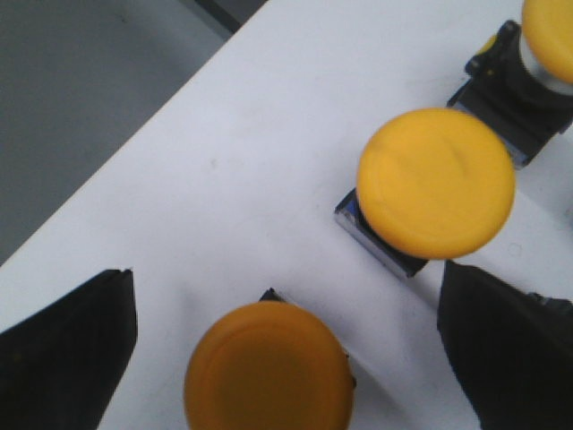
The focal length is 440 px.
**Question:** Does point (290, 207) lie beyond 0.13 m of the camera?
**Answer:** Yes

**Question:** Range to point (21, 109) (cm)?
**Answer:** Approx. 102.7 cm

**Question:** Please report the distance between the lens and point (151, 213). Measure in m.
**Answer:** Approx. 0.184 m

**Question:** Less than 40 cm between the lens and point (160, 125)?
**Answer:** Yes

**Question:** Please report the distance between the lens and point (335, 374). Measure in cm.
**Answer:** Approx. 9.7 cm

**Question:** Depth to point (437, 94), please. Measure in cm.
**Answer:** Approx. 18.8 cm

